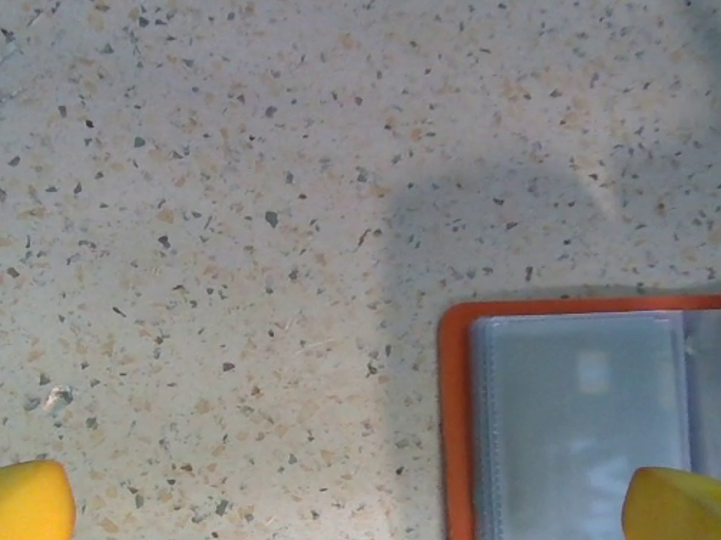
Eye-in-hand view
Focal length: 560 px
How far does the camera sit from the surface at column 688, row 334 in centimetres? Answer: 15.4 cm
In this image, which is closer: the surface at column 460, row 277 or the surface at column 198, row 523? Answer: the surface at column 198, row 523
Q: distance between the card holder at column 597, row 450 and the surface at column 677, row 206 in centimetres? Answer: 7.8 cm
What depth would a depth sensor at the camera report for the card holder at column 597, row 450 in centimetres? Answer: 14.6 cm
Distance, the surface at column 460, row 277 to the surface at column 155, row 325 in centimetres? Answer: 8.2 cm
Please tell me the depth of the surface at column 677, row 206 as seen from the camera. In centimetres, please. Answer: 17.1 cm
